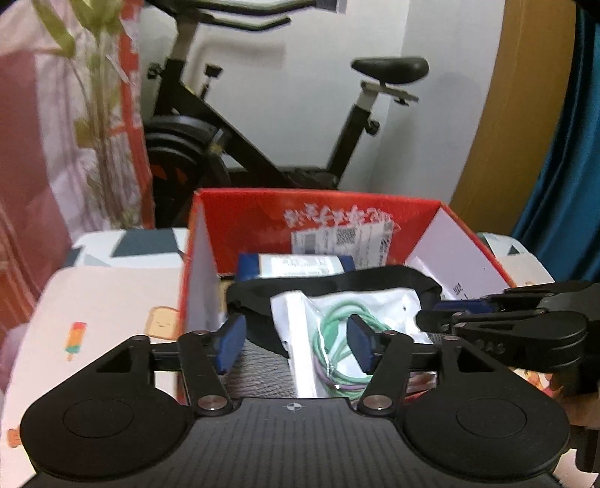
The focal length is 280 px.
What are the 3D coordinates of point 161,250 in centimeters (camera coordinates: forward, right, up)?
(37.1, -19.2, 0.4)

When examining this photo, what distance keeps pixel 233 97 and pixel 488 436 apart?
109.0 cm

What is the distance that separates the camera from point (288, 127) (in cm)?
101.3

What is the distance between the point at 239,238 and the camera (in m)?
0.298

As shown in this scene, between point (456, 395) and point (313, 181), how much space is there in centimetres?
66.5

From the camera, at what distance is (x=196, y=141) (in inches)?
28.46

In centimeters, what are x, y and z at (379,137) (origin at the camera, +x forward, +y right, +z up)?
(110.4, 36.7, 50.0)

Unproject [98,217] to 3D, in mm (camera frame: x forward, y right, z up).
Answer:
(429, -368, 65)

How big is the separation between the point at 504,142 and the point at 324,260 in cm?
63.7

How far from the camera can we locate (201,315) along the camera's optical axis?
0.198m

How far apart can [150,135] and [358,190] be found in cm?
93.2

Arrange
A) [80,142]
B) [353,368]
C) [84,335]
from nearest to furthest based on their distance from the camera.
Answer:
[353,368] < [84,335] < [80,142]

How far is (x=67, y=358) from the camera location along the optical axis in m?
0.213

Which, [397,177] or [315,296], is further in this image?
[397,177]

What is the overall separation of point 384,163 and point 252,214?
98.1 cm

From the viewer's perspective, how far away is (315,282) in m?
0.269

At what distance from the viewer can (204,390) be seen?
6.2 cm

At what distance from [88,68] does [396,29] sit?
1063 millimetres

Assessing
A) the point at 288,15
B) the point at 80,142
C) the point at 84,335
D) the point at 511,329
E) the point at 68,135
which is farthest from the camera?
the point at 288,15

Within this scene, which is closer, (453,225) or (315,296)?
(315,296)

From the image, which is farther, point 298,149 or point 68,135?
point 298,149

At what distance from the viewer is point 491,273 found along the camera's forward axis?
245mm

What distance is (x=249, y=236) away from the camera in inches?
11.80
